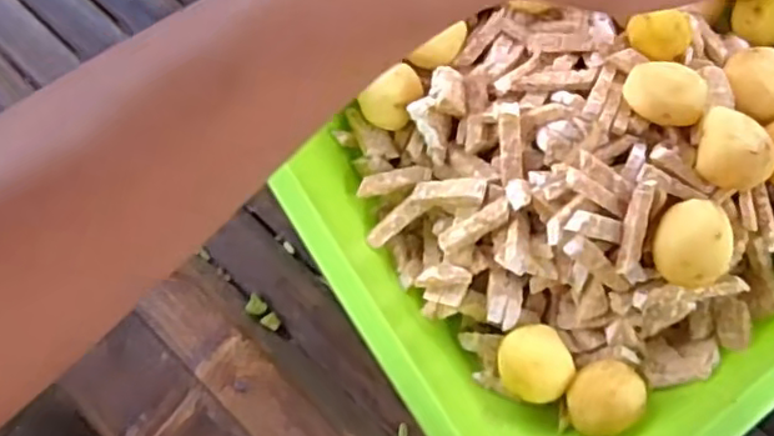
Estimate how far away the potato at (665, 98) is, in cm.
32.3
